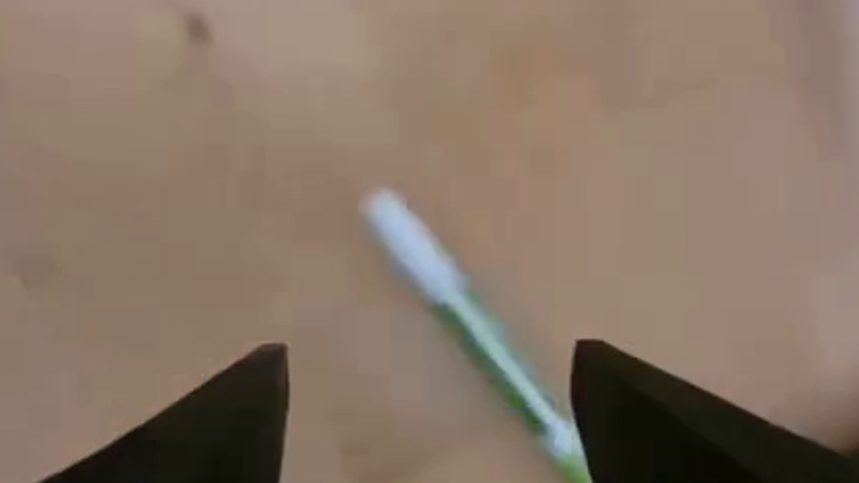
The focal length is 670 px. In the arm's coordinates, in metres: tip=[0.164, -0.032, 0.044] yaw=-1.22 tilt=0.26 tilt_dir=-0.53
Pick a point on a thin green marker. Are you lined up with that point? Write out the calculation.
Thin green marker: at (420, 253)
Going straight down, the gripper lands at: (362, 288)
Error right in the picture ≈ 0.014 m
Error up in the picture ≈ 0.009 m
Picture right, in the arm's axes = (cos(yaw), sin(yaw)) = (cos(-1.22), sin(-1.22)) = (0.344, -0.939)
Picture up, in the arm's axes = (-sin(yaw), cos(yaw)) = (0.939, 0.344)
Move = error right * picture right + error up * picture up = 0.014 * (0.344, -0.939) + 0.009 * (0.939, 0.344) = (0.013, -0.010) m
Target = tip + move = (0.164, -0.032) + (0.013, -0.010) = (0.177, -0.042) m
Length of the move = sqrt(0.013^2 + (-0.010)^2) = 0.016 m
Lined up (within 0.02 m)? 0.016 < 0.02, so yes
